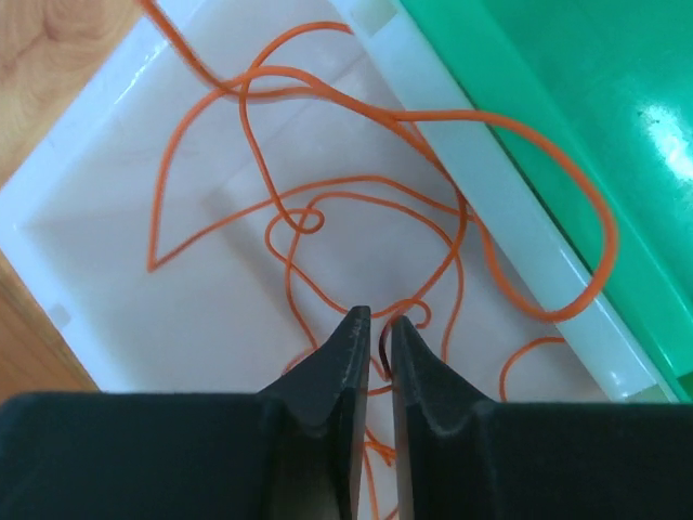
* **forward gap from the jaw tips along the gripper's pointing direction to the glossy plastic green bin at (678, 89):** 4.8 centimeters
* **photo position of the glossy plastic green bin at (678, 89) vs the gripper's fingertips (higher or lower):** higher
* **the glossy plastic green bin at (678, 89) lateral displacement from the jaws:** 8.8 centimeters right
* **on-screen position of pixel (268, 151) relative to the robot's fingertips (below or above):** above
